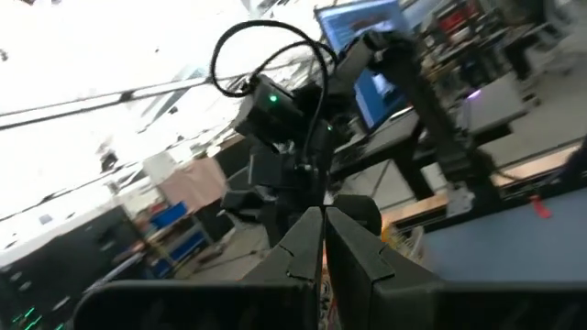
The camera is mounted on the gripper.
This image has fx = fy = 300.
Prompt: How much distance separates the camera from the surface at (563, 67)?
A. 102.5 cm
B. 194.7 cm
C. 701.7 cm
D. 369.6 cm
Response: D.

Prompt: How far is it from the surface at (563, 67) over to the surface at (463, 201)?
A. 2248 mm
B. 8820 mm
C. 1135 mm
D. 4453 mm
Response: D.

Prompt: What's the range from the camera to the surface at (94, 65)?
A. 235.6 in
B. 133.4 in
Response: B.

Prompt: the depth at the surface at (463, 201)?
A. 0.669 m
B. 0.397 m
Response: A.

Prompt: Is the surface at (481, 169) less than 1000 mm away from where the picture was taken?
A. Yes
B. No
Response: A.

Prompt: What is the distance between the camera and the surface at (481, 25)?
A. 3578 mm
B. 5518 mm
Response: A.

